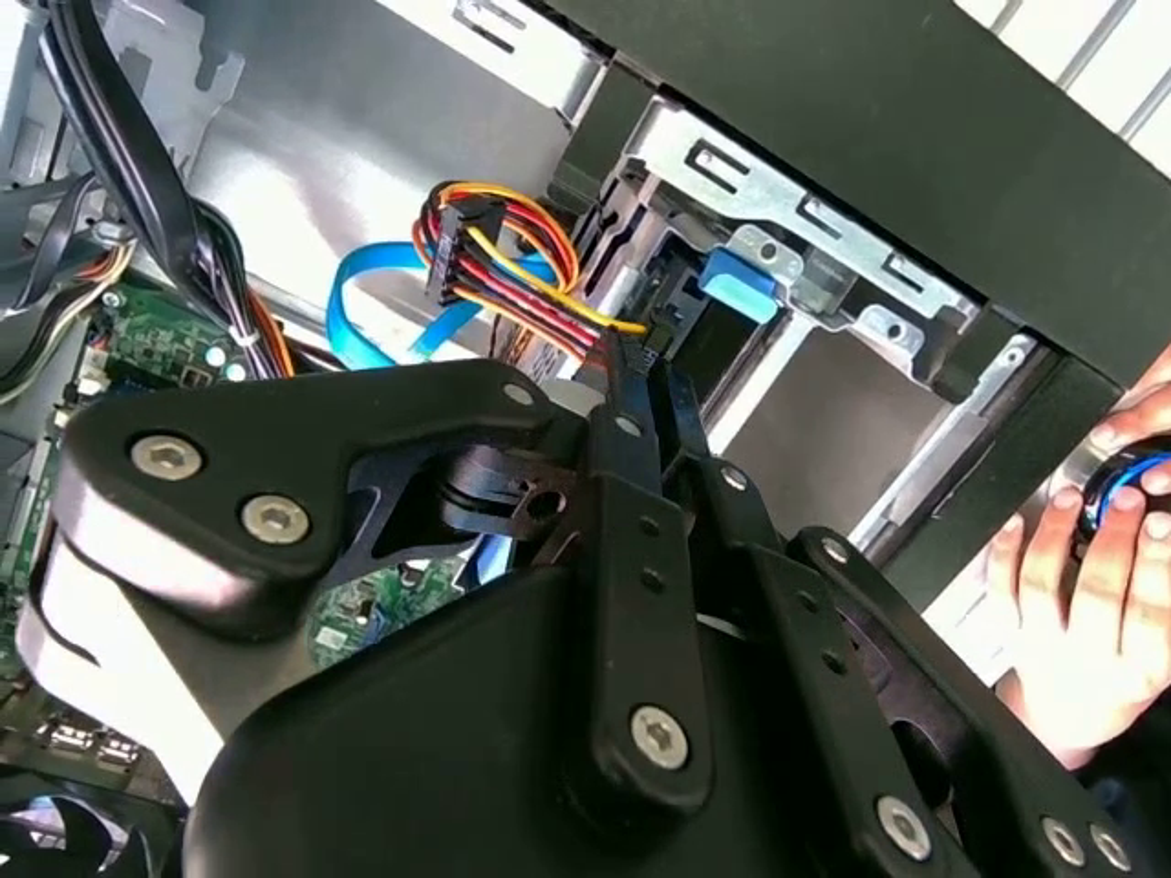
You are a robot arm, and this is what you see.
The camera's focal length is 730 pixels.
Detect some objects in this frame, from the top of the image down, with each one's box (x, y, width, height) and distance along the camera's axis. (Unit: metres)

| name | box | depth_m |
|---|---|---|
| black cable bundle | [40, 0, 242, 377] | 0.191 |
| black cable bundle | [11, 174, 86, 137] | 0.214 |
| multicolored wire bundle | [412, 181, 234, 179] | 0.155 |
| multicolored wire bundle | [194, 201, 102, 178] | 0.228 |
| multicolored wire bundle | [0, 245, 134, 159] | 0.279 |
| blue plastic latch | [699, 249, 80, 75] | 0.149 |
| green circuit board | [0, 285, 463, 394] | 0.291 |

